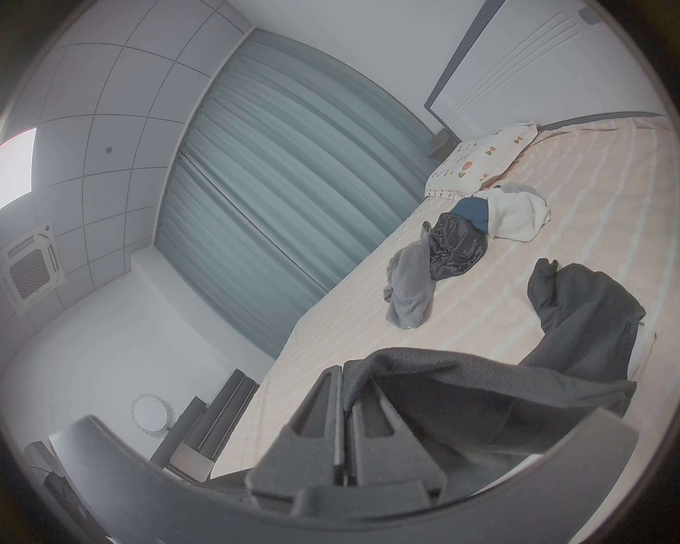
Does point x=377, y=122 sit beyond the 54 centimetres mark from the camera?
Yes.
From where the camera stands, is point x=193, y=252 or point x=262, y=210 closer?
Point x=262, y=210.
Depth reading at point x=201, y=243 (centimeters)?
196 centimetres.
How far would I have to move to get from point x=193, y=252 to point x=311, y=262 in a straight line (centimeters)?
171 centimetres.
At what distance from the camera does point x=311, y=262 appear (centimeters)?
178 centimetres.
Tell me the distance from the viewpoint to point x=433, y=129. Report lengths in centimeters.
110 centimetres.
